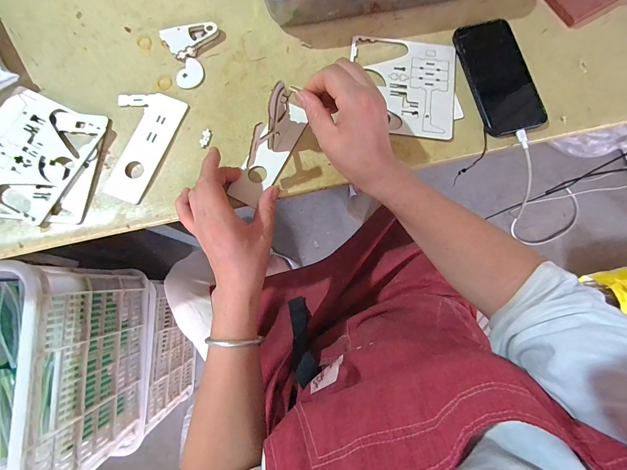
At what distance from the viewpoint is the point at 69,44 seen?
39.9cm

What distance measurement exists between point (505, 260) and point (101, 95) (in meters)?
0.529

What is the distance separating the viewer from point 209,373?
31.8cm

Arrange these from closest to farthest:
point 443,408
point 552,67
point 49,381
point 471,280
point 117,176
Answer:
point 443,408, point 471,280, point 117,176, point 552,67, point 49,381

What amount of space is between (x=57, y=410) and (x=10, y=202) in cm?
36.4

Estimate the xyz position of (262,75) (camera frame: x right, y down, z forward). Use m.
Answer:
(-0.070, -0.219, 0.392)

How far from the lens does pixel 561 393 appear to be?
0.759ft

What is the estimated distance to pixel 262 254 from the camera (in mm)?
324

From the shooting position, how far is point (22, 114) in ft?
1.211

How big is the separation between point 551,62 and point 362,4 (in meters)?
0.275

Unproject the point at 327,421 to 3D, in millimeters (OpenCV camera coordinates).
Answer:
(12, 161, 248)

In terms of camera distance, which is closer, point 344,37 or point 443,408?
point 443,408

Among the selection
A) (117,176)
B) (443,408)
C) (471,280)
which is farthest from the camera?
(117,176)

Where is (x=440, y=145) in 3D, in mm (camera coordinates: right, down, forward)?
(164, -116, 373)

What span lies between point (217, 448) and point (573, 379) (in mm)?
327

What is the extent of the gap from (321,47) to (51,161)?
38.1 cm

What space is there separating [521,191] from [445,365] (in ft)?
3.761

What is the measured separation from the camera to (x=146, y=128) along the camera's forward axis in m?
0.369

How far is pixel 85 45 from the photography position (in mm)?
398

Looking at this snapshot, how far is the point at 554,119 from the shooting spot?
381mm

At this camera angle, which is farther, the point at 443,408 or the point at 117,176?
the point at 117,176

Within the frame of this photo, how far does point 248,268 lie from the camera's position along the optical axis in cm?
31.3

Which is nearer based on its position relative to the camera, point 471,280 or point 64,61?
point 471,280
